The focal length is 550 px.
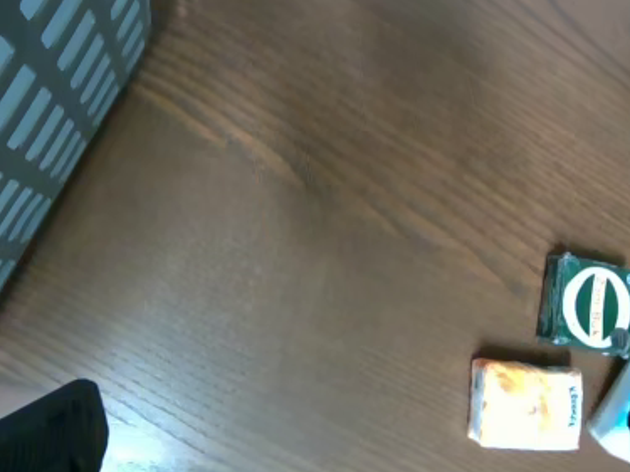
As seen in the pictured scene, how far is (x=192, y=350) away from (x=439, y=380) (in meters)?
0.165

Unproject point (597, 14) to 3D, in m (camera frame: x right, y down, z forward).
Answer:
(0.232, -0.183, 0.422)

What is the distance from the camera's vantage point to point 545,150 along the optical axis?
40.2 centimetres

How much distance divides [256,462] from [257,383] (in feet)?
0.158

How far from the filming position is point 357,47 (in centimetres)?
38.9

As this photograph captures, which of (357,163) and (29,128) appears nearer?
(29,128)

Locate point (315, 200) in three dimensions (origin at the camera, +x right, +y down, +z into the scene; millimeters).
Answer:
(1, -24, 373)

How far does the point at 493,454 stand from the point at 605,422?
85 mm

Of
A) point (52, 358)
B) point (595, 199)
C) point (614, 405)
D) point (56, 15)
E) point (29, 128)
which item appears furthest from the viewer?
point (595, 199)

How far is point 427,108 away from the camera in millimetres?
392

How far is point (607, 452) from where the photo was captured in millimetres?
382

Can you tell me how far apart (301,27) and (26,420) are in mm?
349

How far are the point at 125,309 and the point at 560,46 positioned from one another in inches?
14.73

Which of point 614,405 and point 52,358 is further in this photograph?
point 614,405

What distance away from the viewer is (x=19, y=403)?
1.099 ft

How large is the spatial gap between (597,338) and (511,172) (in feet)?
0.436

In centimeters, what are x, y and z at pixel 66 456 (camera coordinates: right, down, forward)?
(-4.0, 3.6, 9.3)

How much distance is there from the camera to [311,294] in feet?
1.198

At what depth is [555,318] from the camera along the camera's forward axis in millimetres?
364

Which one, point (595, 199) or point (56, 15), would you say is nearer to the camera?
point (56, 15)

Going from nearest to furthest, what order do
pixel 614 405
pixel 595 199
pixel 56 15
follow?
pixel 56 15 < pixel 614 405 < pixel 595 199

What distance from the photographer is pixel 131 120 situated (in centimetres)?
36.2

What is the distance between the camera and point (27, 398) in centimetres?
33.6
